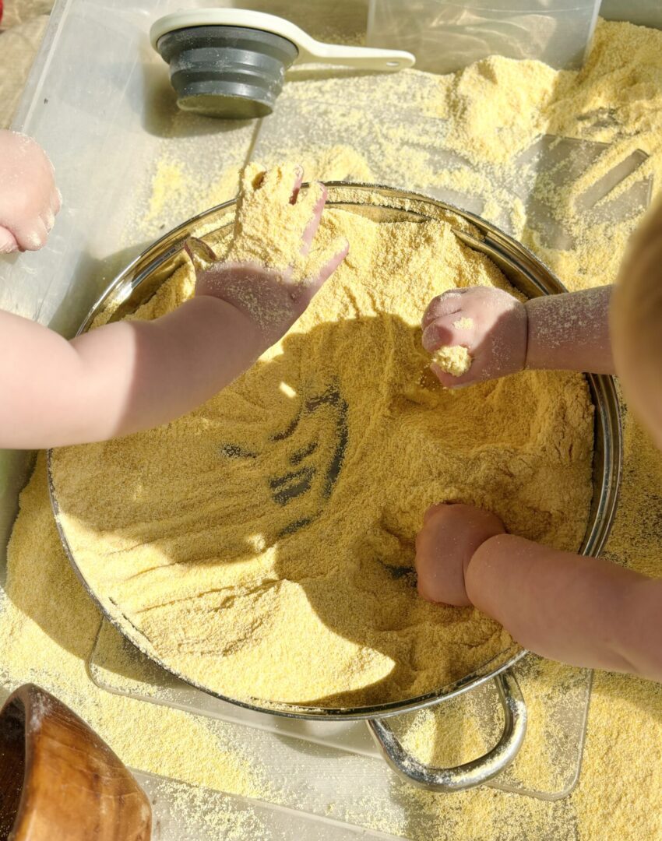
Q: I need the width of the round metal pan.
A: My estimate is 35.1 centimeters.
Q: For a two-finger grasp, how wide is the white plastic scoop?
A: 6.7 centimeters
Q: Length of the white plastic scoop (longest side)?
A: Best guess, 16.4 centimeters.
